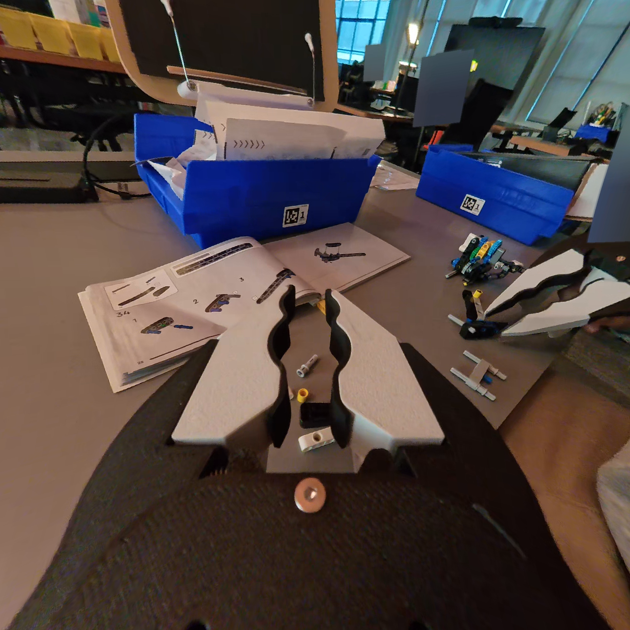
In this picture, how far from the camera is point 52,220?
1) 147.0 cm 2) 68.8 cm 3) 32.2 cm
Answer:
3) 32.2 cm
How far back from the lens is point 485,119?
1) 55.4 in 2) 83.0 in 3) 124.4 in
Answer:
2) 83.0 in
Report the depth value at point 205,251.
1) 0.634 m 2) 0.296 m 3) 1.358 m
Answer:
2) 0.296 m
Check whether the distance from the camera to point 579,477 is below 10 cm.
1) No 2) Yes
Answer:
1) No
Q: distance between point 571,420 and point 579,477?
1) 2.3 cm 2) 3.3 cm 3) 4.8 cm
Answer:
3) 4.8 cm
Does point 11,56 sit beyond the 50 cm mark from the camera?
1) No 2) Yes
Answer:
2) Yes
